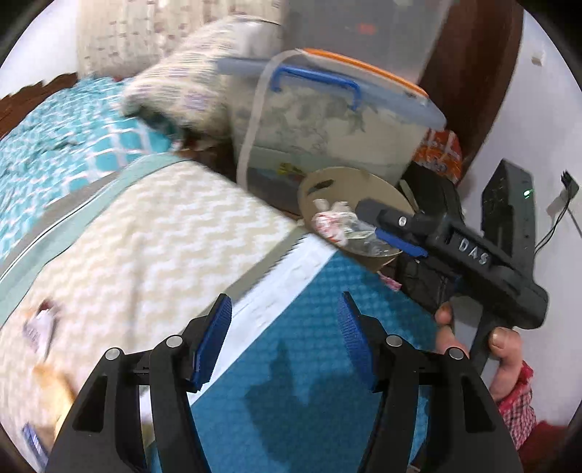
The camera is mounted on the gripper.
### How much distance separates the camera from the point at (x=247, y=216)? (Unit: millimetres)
around 308 mm

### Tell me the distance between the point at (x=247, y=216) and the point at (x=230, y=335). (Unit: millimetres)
around 166 mm

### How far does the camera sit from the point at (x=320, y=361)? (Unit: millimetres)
around 195 mm

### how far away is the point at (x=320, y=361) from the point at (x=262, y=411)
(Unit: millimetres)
around 74 mm

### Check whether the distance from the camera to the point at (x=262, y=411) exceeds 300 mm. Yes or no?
no

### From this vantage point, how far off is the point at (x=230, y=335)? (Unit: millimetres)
around 203 mm

